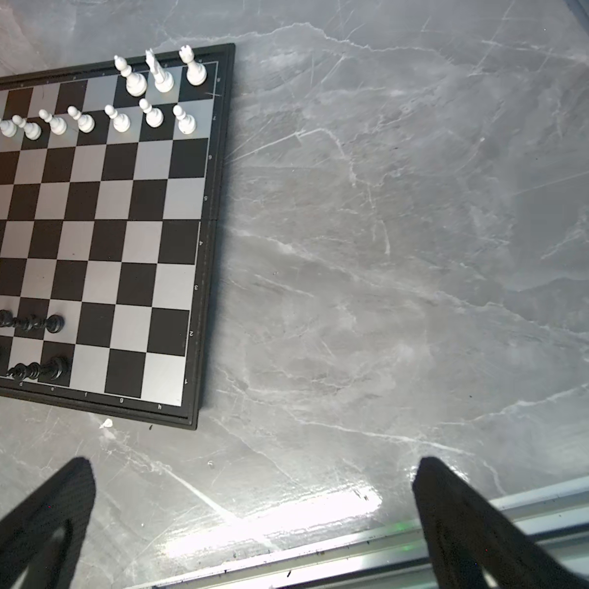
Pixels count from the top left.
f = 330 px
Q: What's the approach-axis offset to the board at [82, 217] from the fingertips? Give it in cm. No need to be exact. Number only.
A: 25
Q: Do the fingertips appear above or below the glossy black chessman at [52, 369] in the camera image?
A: below
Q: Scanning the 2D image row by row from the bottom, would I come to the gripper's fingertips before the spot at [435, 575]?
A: no
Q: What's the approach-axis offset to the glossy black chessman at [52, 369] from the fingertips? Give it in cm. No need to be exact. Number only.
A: 17
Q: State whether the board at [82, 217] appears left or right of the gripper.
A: left
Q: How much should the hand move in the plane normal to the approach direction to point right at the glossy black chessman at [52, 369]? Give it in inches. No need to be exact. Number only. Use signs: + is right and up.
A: -7, -4
